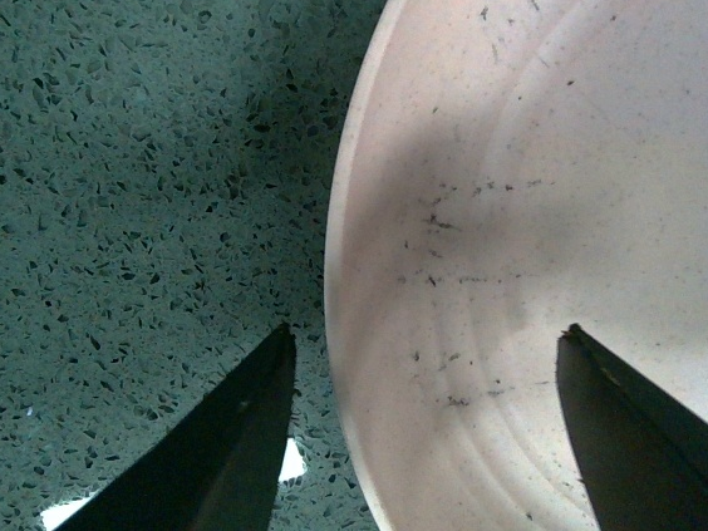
| end effector approach distance the pale plate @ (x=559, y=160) (mm) | 27 |
| in-plane offset from the gripper axis to the pale plate (mm) | 31 right; 29 up |
